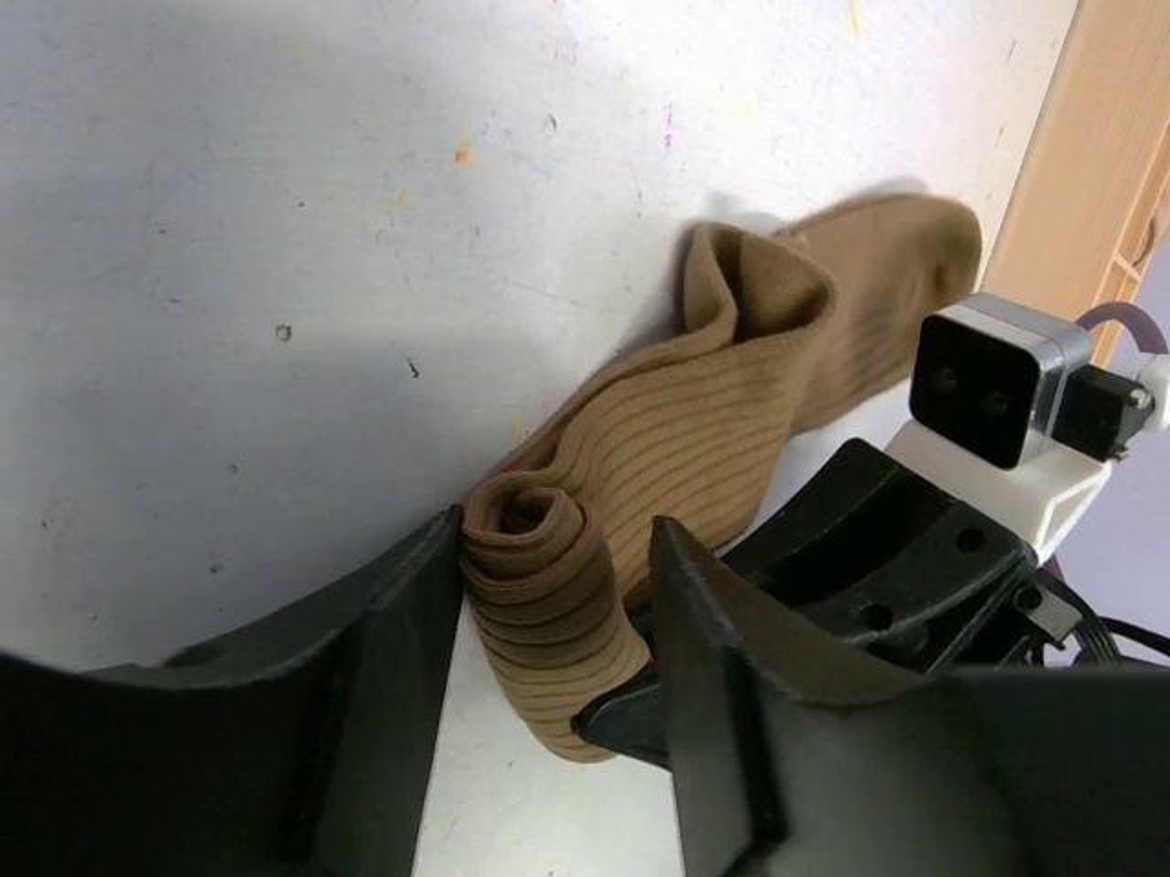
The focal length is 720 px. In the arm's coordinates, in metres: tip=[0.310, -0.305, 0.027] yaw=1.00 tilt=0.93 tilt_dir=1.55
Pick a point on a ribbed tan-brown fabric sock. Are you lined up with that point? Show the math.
Ribbed tan-brown fabric sock: pixel (801, 318)
Spot straight below the gripper: (553, 528)
Offset right in the picture ≈ 0.088 m
Offset up in the picture ≈ 0.028 m
Picture right, in the arm's axes = (cos(yaw), sin(yaw)) = (cos(1.00), sin(1.00)) = (0.540, 0.841)
Picture up, in the arm's axes = (-sin(yaw), cos(yaw)) = (-0.841, 0.540)
Move = offset right · picture right + offset up · picture up = 0.088 · (0.540, 0.841) + 0.028 · (-0.841, 0.540) = (0.024, 0.089) m
New position = tip + move = (0.310, -0.305) + (0.024, 0.089) = (0.334, -0.216) m
Distance to move = √(0.024² + 0.089²) = 0.092 m
Lined up (within 0.02 m)? 0.092 ≥ 0.02, so no
